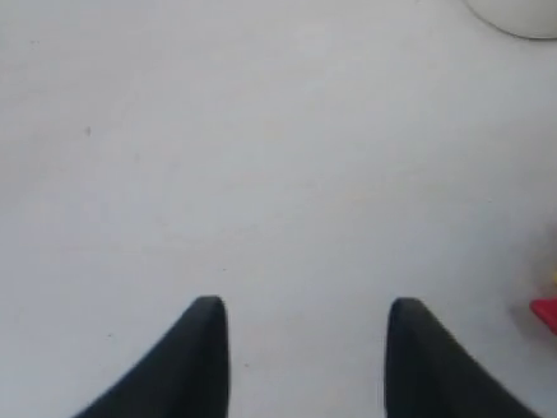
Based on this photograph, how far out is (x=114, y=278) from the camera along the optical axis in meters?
0.27

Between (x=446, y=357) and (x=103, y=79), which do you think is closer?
(x=446, y=357)

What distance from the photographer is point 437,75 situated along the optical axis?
1.011 feet

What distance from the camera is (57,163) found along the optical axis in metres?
0.28

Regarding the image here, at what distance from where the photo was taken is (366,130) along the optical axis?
0.30m

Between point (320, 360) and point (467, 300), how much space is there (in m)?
0.07

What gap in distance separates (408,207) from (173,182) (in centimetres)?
10.8

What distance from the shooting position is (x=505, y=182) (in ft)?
0.97

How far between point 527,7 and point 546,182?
0.09m

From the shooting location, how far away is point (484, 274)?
282 mm

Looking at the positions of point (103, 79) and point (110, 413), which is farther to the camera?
point (103, 79)

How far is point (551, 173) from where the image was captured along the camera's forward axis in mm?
298

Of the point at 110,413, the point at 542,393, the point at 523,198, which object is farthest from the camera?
the point at 523,198

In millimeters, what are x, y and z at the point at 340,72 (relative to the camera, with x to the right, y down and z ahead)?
(31, -67, 305)

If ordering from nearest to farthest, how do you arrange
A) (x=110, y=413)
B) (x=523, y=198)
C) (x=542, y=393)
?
(x=110, y=413), (x=542, y=393), (x=523, y=198)

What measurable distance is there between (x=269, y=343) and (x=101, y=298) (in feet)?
0.24

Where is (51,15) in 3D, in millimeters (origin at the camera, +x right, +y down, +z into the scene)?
(-108, -92, 302)

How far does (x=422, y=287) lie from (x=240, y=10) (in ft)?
0.53

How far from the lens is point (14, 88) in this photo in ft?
0.95

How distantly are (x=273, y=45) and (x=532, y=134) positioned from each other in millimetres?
134

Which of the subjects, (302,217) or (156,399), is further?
(302,217)

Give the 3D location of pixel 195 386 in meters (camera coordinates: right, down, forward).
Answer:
(-0.012, 0.025, 0.092)

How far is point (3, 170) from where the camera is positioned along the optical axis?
0.28m
